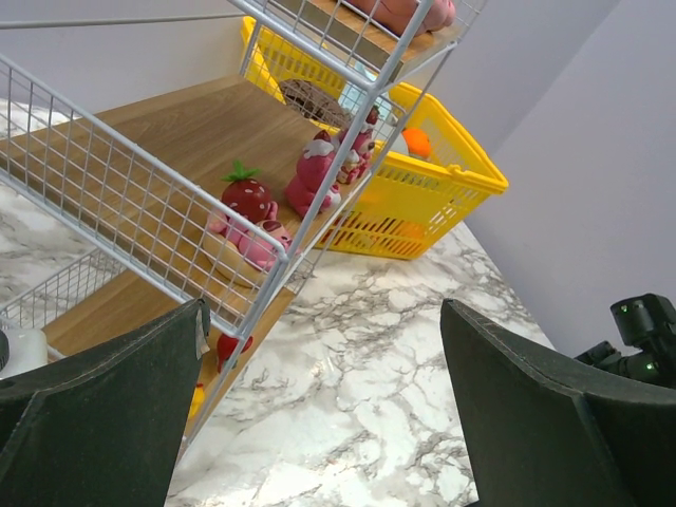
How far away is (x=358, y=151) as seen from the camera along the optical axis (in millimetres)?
396

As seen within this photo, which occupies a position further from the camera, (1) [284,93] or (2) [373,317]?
(2) [373,317]

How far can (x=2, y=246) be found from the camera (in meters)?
0.468

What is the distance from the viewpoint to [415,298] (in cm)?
78.1

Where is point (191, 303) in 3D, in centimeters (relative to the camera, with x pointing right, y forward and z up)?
(-5.1, 14.0, -1.5)

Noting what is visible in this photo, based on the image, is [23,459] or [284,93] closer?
[23,459]

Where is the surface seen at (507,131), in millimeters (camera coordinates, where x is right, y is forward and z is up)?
(437, 1077, 333)

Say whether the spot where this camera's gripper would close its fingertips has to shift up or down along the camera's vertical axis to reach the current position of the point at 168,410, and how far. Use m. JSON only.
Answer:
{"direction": "down", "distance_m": 0.024}

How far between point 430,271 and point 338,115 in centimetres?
41.0

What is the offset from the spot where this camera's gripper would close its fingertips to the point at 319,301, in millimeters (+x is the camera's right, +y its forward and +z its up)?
(-27, 505, -49)

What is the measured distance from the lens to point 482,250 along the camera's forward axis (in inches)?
41.98

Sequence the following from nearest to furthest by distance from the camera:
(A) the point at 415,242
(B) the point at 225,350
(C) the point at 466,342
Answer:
(C) the point at 466,342 → (B) the point at 225,350 → (A) the point at 415,242

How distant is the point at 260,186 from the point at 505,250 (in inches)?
37.41

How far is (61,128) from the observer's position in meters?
0.285

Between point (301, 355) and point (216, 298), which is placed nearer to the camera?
point (216, 298)

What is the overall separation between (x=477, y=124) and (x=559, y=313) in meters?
0.495

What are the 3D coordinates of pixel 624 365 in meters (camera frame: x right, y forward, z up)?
(0.406, 0.584, -0.153)

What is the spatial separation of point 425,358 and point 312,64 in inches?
21.92

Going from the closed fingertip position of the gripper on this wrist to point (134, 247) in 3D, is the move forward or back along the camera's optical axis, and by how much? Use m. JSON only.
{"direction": "forward", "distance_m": 0.099}

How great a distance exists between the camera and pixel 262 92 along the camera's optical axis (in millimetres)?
472

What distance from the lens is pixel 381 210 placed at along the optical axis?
0.693m

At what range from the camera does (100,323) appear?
449 millimetres

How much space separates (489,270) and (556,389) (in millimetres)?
989

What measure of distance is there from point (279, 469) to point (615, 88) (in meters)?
0.996

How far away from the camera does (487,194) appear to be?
0.733 m

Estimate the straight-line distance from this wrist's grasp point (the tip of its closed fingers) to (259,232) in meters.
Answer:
0.073

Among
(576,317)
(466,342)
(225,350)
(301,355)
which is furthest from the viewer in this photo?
(576,317)
